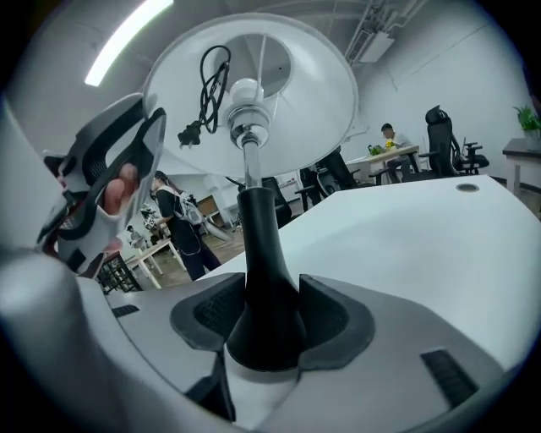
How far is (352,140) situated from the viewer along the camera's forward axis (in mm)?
3279

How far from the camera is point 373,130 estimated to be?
9.271 feet

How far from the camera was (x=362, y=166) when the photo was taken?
1441 millimetres
